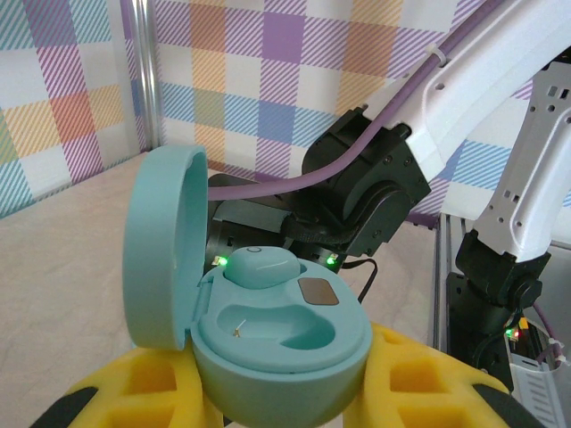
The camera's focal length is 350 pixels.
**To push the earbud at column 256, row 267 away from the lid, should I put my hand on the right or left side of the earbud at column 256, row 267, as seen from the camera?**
left

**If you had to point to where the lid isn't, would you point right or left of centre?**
right

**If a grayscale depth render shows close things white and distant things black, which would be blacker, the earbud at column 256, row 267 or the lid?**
the earbud

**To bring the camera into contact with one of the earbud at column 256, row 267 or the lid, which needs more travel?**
the earbud

